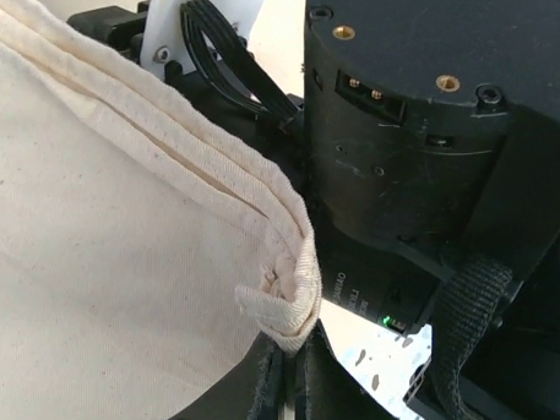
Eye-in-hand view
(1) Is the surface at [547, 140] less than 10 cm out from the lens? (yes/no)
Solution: yes
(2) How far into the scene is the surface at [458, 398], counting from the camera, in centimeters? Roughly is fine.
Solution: 12
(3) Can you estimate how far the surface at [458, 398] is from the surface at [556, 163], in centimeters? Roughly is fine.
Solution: 7
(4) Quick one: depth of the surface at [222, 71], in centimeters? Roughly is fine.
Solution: 18
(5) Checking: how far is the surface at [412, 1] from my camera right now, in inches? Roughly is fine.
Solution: 4
